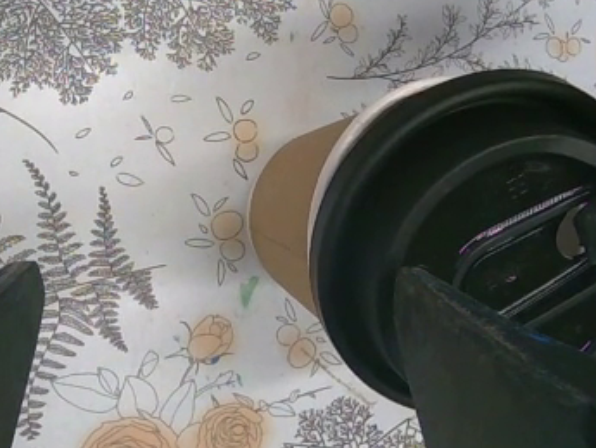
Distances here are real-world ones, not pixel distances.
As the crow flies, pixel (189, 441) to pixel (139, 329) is 4.9 centimeters.
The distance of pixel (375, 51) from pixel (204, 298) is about 12.1 centimeters.
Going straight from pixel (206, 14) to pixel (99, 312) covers 11.7 centimeters.
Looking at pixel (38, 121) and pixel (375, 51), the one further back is pixel (375, 51).
